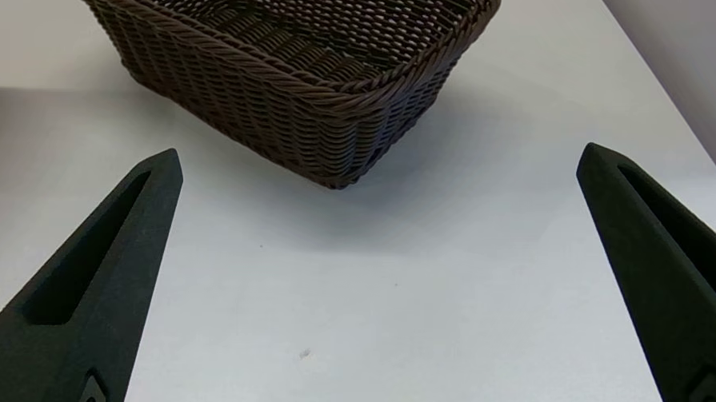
Question: Say how far the dark brown basket @ x=290, y=37 is from point x=226, y=336. Measure in millimetres. Number only.
Answer: 302

Question: For my depth test, please say which of the dark brown basket @ x=290, y=37 and point x=714, y=181 is the farther object.
Answer: dark brown basket @ x=290, y=37

Question: Let me know the depth of point x=523, y=185. Measure in millimetres. Number only.
Answer: 373

Question: closer to camera: point x=226, y=336 or point x=577, y=257?
Answer: point x=226, y=336

Question: Point x=382, y=6 vs point x=300, y=95: how much deeper into the scene is the first? Measure in millimetres. Number only.
Answer: 144

